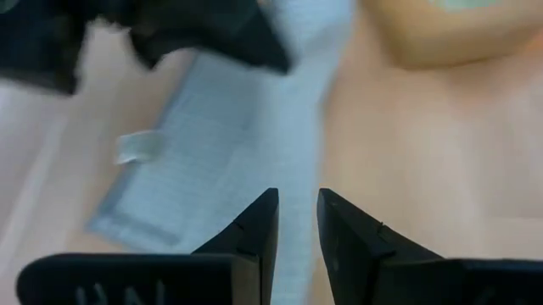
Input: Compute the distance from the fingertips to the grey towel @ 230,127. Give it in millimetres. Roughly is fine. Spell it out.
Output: one hundred twenty-three millimetres
